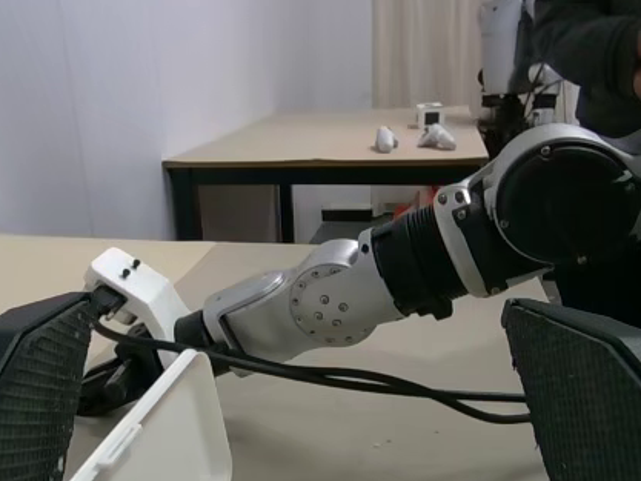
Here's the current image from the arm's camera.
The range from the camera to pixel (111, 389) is 0.39 m.
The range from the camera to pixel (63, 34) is 0.95 m.
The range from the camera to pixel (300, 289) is 0.35 m.
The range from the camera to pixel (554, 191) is 0.28 m.
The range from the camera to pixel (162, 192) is 1.29 m.
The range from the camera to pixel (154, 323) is 0.40 m.
